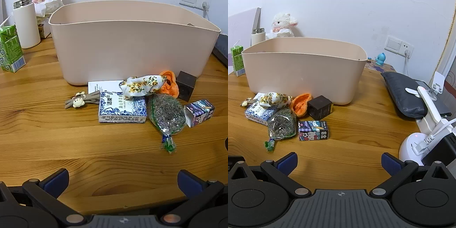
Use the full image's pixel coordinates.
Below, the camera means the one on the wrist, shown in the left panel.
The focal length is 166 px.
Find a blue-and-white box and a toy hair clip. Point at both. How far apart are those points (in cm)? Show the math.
Blue-and-white box: at (122, 110), depth: about 21.5 cm
Toy hair clip: at (81, 99), depth: about 23.5 cm
Offset in the image plane: about 6.3 cm
Depth offset = 23.5 - 21.5 = 2.0 cm
Straight-line distance = sqrt(offset in the image plane^2 + depth offset^2) = sqrt(6.3^2 + 2.0^2) = 6.6 cm
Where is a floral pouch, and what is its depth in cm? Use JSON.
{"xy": [141, 86], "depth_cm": 20.8}
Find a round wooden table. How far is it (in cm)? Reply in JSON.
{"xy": [34, 141], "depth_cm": 20.5}
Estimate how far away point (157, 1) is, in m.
0.565
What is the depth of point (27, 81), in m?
0.288
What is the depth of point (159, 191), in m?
0.175
